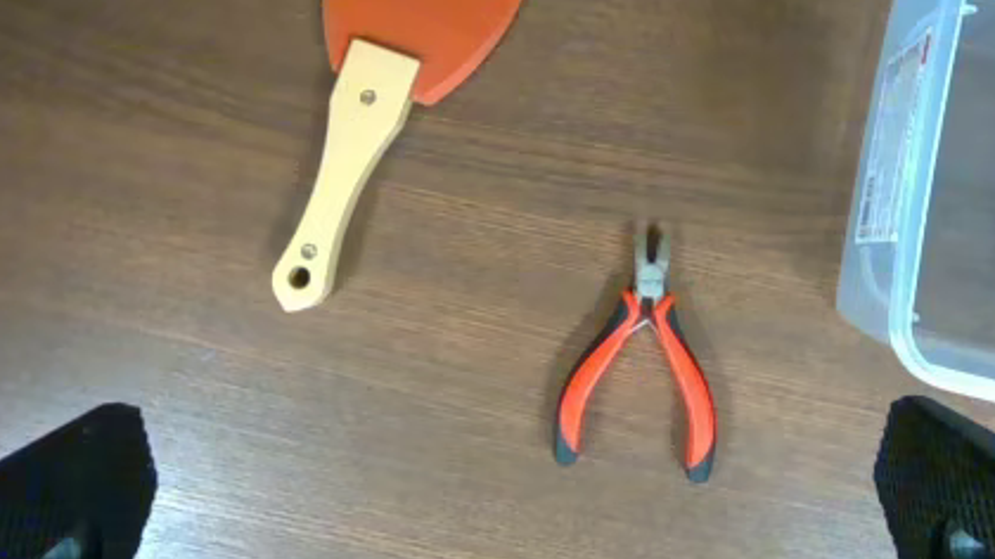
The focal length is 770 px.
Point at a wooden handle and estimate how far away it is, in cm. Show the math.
Position in the image: (373, 86)
Edge pixels: (301, 308), (387, 50)
Apparent size = √((387 - 301)² + (308 - 50)²) = 272 px
Physical size ≈ 12.5 cm
Depth = focal length × physical size / apparent size = 770 × 12.5 / 272 = 35.4 cm
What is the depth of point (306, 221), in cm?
35.4
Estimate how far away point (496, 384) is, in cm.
35.6
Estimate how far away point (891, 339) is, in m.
0.254
